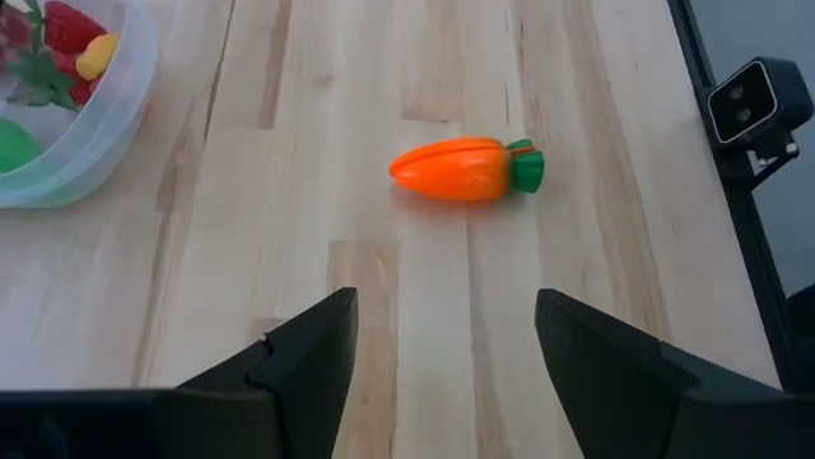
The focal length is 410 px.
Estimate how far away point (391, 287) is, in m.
0.247
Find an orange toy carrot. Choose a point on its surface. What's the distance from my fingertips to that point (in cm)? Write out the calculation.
Where the fingertips would meet: at (449, 306), depth ≈ 11.0 cm
Orange toy carrot: at (460, 170), depth ≈ 24.2 cm
Forward = object depth − fingertip depth = 24.2 − 11.0 = 13.2 cm
Right of the fingertips ≈ 1.9 cm
Down from the fingertips ≈ -5.6 cm
Straight-line distance = √(forward² + right² + down²) = √(13.2² + 1.9² + (-5.6)²) = 14.5 cm
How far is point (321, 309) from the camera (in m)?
0.091
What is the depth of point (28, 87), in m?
0.249
